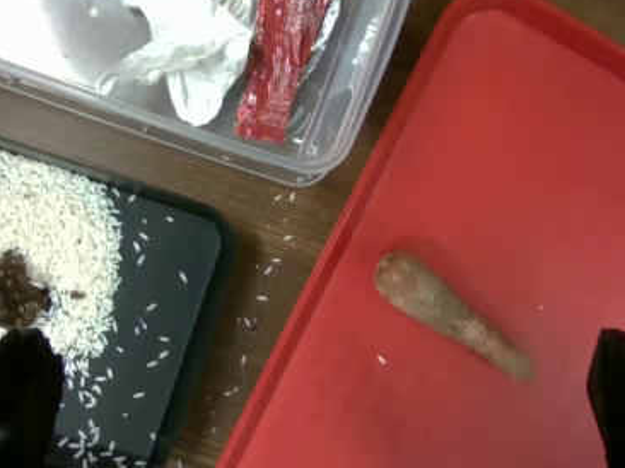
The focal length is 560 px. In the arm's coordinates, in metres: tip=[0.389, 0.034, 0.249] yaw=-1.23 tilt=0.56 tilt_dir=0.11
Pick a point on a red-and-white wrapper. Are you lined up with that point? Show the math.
Red-and-white wrapper: at (294, 16)
Where the gripper would land: (266, 249)
Gap right in the image ≈ 0.013 m
Gap up in the image ≈ 0.143 m
Image right, in the arm's axes = (cos(yaw), sin(yaw)) = (cos(-1.23), sin(-1.23)) = (0.334, -0.942)
Image up, in the arm's axes = (-sin(yaw), cos(yaw)) = (0.942, 0.334)
Move = gap right × image right + gap up × image up = 0.013 × (0.334, -0.942) + 0.143 × (0.942, 0.334) = (0.139, 0.036) m
Goal = tip + move = (0.389, 0.034) + (0.139, 0.036) = (0.528, 0.070) m
Distance to move = √(0.139² + 0.036²) = 0.144 m
Lined up (within 0.02 m)? 0.144 ≥ 0.02, so no
